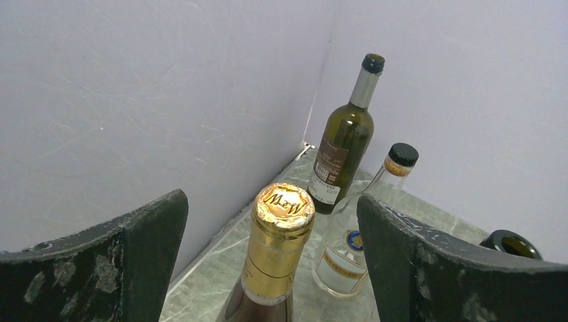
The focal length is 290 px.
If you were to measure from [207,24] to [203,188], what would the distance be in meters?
0.209

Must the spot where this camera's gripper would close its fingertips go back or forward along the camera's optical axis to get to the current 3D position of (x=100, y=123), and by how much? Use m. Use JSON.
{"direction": "forward", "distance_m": 0.074}

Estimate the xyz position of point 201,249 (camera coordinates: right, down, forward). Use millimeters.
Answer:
(-131, 138, 462)

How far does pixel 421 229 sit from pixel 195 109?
0.271 m

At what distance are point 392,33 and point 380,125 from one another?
0.177 meters

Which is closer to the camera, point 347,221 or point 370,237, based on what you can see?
point 370,237

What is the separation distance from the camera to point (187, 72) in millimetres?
279

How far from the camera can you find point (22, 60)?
16.5 cm

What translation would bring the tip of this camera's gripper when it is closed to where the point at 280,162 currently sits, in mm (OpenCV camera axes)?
(0, -18, 478)

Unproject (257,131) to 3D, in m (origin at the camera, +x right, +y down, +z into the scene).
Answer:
(-0.041, -0.051, 0.467)

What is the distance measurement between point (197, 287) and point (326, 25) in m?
0.486

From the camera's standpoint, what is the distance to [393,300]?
99mm

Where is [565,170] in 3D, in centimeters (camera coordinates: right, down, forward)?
(46.2, 1.2, 46.8)

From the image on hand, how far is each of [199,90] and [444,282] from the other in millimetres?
288

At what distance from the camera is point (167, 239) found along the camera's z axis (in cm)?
12.3

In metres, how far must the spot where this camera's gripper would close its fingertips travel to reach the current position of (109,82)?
0.161

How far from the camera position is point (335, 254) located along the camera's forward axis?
0.375 m

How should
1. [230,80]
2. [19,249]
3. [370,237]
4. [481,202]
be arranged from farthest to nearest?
[481,202] → [230,80] → [19,249] → [370,237]

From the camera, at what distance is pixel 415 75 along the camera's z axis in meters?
0.523

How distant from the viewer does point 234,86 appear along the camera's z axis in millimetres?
358

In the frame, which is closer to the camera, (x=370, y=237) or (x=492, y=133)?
(x=370, y=237)

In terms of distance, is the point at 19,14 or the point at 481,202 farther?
the point at 481,202

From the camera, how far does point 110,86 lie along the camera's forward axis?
0.217 metres

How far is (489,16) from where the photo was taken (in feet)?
1.411

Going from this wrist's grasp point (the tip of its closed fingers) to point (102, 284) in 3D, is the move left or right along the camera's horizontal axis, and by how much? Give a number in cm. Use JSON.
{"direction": "left", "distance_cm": 4.4}

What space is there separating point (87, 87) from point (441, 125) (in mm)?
550

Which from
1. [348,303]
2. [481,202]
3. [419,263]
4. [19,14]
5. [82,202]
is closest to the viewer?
[419,263]
